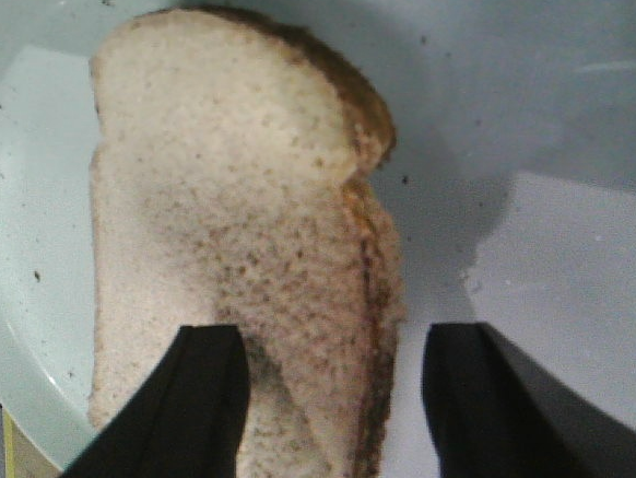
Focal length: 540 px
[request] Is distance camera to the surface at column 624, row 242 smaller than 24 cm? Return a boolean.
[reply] True
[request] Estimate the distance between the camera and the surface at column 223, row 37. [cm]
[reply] 11.7
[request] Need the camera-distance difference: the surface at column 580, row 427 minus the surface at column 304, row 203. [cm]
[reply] -3.7
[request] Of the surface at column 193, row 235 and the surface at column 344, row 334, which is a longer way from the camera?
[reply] surface at column 193, row 235
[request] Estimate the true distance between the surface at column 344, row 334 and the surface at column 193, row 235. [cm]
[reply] 4.8
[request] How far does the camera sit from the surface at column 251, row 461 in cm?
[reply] 13.6
